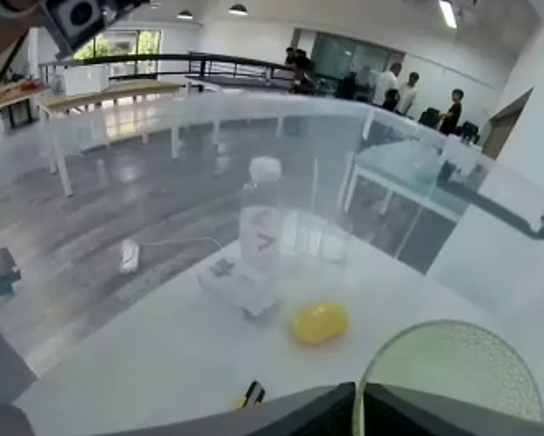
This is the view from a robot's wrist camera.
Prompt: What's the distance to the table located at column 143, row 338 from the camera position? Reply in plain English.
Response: Along the camera's viewing axis, the table located at column 143, row 338 is 32.0 centimeters out.

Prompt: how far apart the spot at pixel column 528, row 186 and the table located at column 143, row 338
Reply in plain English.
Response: In the real scene, the spot at pixel column 528, row 186 and the table located at column 143, row 338 are separated by 53.8 centimeters, point to point.

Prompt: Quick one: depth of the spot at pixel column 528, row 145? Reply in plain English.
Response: From where the picture was taken, the spot at pixel column 528, row 145 is about 46.3 centimeters away.

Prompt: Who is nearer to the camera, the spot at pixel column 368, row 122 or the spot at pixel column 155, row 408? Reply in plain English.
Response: The spot at pixel column 368, row 122 and the spot at pixel column 155, row 408 differ in depth, and the closer of them is the spot at pixel column 155, row 408.

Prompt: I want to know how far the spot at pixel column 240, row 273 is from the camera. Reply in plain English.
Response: The distance from the camera to the spot at pixel column 240, row 273 is 38.4 centimeters.

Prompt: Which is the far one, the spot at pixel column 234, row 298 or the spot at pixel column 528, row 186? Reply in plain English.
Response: Comparing the spot at pixel column 528, row 186 and the spot at pixel column 234, row 298, the more distant object is the spot at pixel column 234, row 298.

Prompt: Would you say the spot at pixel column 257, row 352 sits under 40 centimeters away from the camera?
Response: yes

